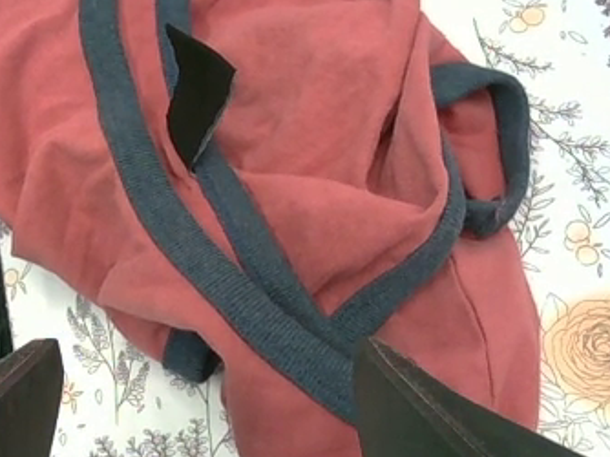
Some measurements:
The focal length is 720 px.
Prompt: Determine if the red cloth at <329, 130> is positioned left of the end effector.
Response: no

